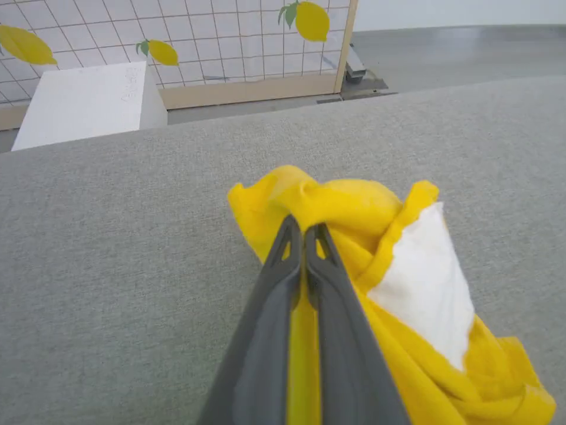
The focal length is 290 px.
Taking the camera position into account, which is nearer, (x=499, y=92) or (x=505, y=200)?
(x=505, y=200)

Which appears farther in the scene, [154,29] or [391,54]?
[391,54]

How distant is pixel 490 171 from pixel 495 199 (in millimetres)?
27

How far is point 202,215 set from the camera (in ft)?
0.596

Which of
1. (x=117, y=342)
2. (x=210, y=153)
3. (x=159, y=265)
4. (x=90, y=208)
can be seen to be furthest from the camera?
(x=210, y=153)

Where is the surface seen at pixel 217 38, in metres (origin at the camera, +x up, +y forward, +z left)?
(0.379, 0.611, 0.143)

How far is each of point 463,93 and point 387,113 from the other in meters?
0.092

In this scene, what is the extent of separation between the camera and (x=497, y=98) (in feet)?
0.876

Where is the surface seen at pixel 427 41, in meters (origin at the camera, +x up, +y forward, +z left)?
(0.613, 0.977, -0.518)

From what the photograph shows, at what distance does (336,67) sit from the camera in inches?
28.71

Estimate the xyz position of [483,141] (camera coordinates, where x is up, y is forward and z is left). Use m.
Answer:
(0.059, 0.228, -0.167)

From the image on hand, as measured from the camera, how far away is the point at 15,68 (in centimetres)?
57.7

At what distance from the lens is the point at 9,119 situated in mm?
670

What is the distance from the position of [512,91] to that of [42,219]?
41.6 cm

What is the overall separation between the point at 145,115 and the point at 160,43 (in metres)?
0.171

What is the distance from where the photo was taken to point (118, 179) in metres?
0.199

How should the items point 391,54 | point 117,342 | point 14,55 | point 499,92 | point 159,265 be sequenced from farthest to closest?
point 391,54
point 14,55
point 499,92
point 159,265
point 117,342

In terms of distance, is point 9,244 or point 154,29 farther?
point 154,29

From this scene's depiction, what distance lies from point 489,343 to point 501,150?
0.165 meters

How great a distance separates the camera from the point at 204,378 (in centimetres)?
13.5

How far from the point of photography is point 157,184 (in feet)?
0.643

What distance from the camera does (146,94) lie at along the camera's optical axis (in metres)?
0.588

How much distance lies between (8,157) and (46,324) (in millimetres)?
147
